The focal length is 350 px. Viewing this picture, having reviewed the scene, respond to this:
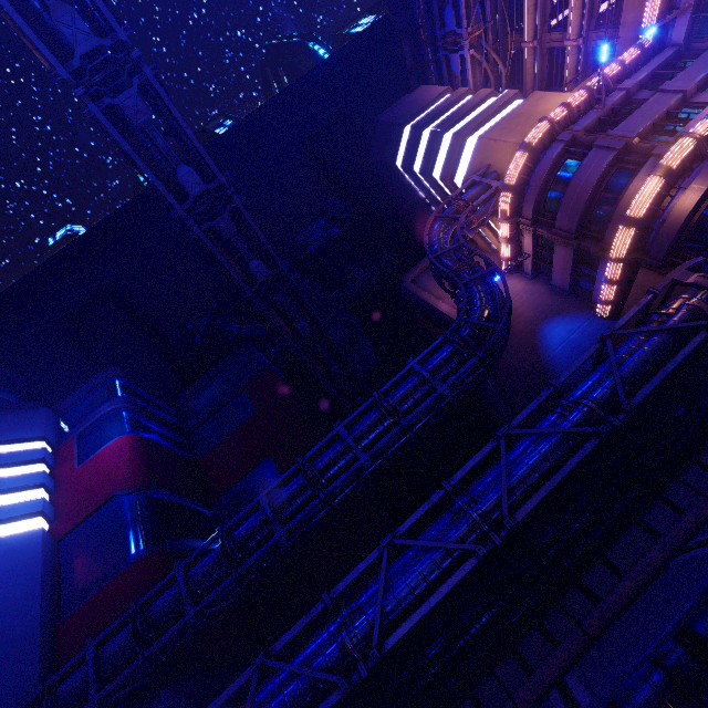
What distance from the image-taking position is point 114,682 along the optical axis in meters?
14.9

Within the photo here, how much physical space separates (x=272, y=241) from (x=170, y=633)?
207 ft

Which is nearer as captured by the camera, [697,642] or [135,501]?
[697,642]

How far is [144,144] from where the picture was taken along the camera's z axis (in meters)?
13.4

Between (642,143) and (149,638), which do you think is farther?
(642,143)

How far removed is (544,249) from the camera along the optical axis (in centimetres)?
2530

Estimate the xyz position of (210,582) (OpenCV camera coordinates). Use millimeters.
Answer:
(-6671, 10638, 16484)

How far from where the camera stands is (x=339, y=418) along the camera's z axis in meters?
52.7

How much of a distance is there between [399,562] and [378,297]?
181ft

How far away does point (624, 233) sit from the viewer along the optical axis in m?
18.6

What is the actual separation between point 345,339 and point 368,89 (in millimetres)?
51584

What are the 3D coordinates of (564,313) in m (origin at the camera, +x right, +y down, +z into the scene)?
(14.77, -2.83, 24.81)

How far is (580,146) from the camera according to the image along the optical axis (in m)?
20.9

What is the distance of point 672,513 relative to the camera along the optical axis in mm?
10070

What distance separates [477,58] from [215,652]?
52.7m

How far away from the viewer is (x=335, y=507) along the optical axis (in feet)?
56.0

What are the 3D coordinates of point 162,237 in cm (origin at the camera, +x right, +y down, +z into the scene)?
(-3111, -1892, 5738)

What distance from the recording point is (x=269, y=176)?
6128 centimetres

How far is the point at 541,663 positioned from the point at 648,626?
4.35 meters

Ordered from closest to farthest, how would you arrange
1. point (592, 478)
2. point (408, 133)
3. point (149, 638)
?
point (592, 478)
point (149, 638)
point (408, 133)

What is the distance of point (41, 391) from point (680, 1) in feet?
283

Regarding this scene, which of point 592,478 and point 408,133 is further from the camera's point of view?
point 408,133

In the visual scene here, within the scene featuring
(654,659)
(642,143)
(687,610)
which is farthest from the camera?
(642,143)
